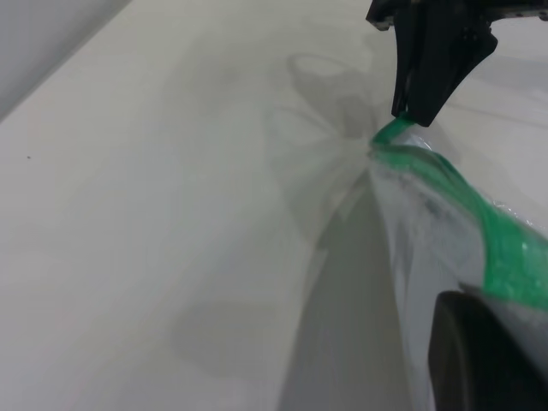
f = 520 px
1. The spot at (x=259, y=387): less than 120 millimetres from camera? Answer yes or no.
no
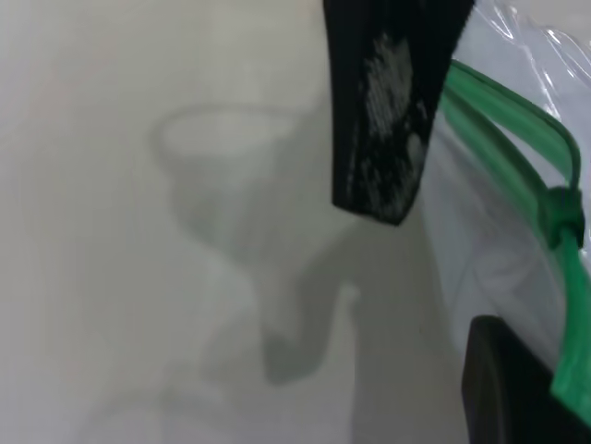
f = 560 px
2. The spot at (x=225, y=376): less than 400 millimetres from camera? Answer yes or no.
yes
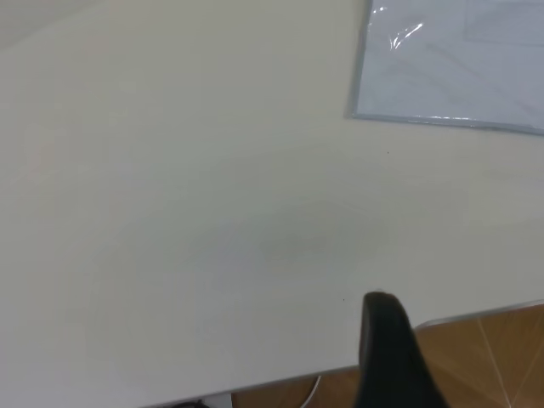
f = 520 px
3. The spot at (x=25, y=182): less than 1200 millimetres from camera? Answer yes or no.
yes
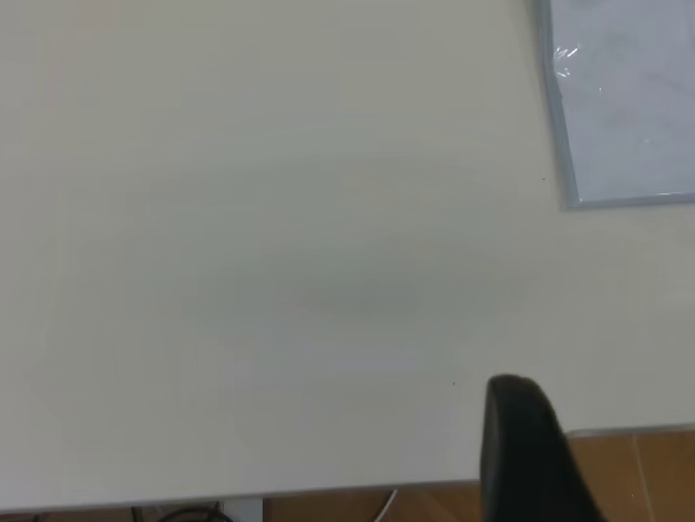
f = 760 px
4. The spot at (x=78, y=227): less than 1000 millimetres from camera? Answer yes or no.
yes
